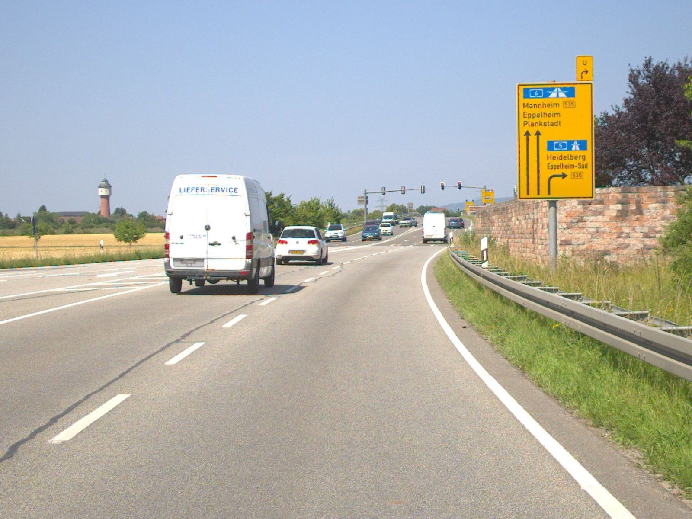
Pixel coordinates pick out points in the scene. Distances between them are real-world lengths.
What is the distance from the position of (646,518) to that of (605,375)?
5.90 metres

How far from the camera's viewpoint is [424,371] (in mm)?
15758

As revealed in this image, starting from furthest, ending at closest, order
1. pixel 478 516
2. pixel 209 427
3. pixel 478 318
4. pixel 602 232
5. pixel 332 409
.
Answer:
pixel 602 232 > pixel 478 318 > pixel 332 409 > pixel 209 427 > pixel 478 516

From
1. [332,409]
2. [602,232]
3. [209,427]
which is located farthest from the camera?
[602,232]

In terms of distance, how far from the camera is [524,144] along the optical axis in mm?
37001

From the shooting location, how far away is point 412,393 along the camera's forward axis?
45.0ft

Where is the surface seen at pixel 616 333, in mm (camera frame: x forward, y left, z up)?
(13594, -2483, -676)

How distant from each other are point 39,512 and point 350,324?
1509 centimetres

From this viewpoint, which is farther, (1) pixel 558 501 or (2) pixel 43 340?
(2) pixel 43 340

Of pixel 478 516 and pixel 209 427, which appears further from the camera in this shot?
pixel 209 427

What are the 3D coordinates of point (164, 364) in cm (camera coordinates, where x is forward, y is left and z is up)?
(1647, 201, -116)

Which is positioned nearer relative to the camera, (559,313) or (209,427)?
(209,427)

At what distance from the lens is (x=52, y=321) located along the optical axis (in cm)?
2303

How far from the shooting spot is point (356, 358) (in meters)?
17.3

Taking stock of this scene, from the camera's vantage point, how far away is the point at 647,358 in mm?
12088

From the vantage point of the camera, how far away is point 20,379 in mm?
14616

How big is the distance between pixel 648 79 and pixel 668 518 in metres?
40.7

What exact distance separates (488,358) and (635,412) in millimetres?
5628

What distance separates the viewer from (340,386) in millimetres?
14259

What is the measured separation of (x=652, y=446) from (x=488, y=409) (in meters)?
2.54

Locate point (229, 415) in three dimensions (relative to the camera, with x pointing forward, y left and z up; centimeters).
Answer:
(1204, 95, -126)

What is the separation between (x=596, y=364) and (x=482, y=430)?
3.00m

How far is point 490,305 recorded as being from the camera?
1046 inches
